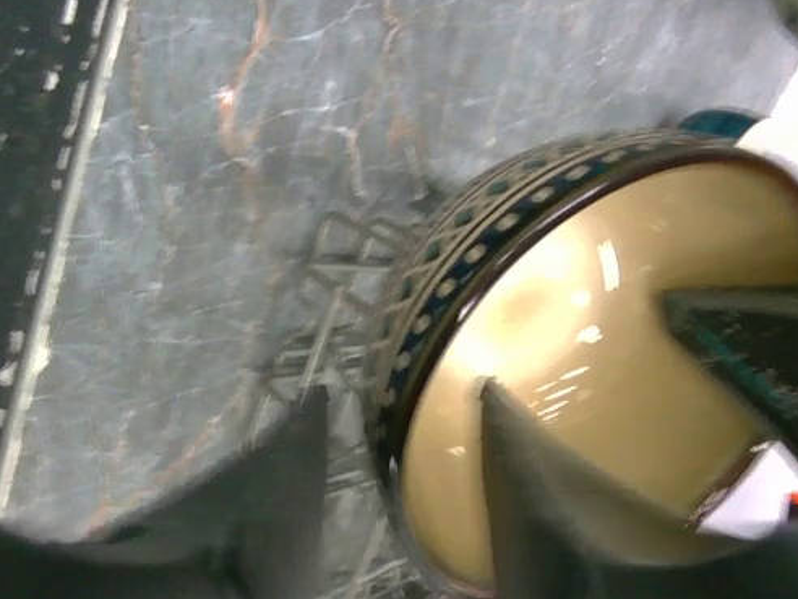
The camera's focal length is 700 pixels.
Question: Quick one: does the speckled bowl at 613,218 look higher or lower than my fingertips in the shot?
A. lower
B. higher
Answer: B. higher

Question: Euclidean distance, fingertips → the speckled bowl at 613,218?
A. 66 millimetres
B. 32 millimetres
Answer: A. 66 millimetres

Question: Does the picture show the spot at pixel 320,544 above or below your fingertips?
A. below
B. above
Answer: A. below

